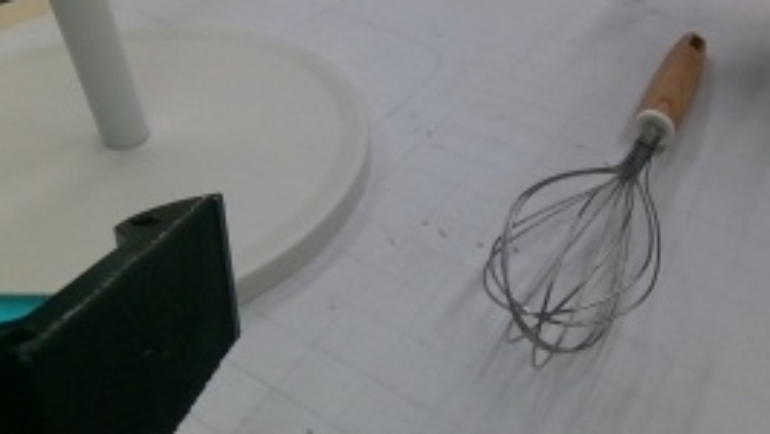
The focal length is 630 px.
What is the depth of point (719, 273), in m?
0.253
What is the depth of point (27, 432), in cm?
5.5
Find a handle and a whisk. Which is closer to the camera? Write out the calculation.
Handle: at (678, 76), depth ≈ 33.2 cm
Whisk: at (571, 267), depth ≈ 24.9 cm
Comparison: 24.9 < 33.2
Closer: whisk
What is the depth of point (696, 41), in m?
0.376
